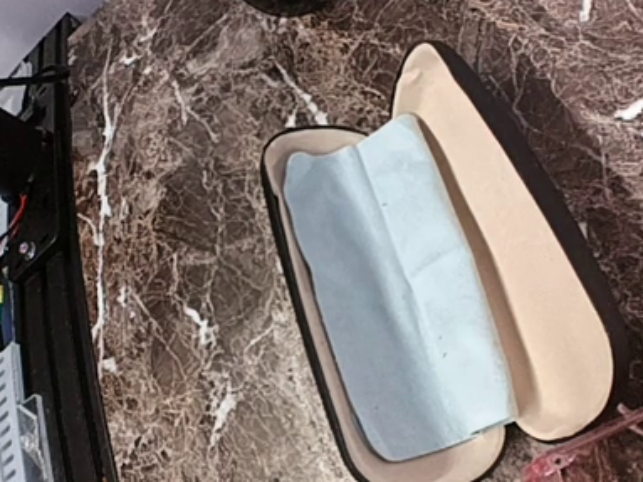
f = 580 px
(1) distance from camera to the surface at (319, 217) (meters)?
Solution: 0.234 m.
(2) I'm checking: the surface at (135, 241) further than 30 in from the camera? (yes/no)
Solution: No.
